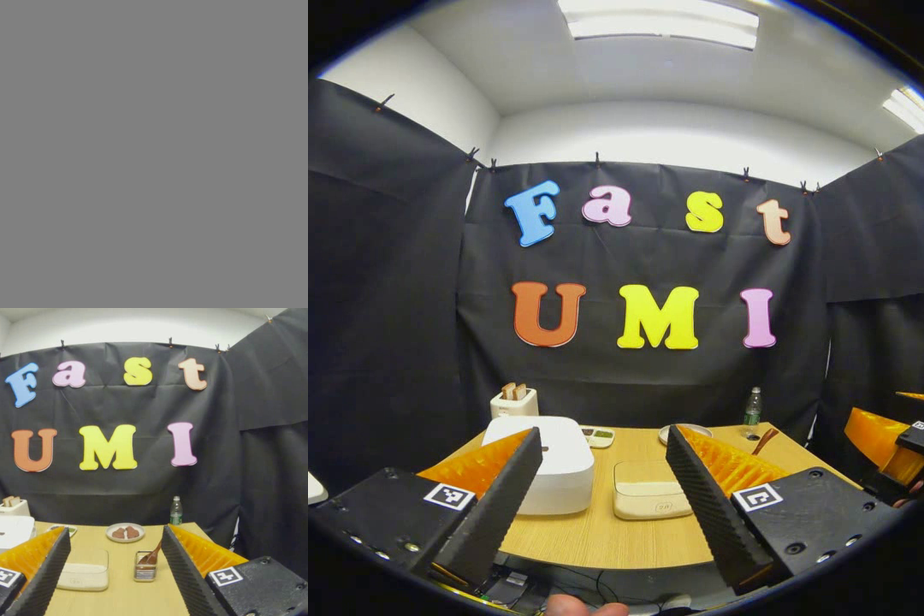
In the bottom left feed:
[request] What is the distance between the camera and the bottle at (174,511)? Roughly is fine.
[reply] Around 90cm.
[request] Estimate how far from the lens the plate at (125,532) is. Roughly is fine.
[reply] The plate at (125,532) sits about 89cm away.
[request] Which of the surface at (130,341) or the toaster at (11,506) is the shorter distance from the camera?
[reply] The closer one is the toaster at (11,506).
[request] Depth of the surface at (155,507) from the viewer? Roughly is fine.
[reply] It's roughly 114cm from the lens.
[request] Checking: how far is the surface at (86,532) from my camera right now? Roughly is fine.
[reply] Roughly 88cm from the viewpoint.
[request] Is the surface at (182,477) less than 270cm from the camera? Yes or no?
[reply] Yes
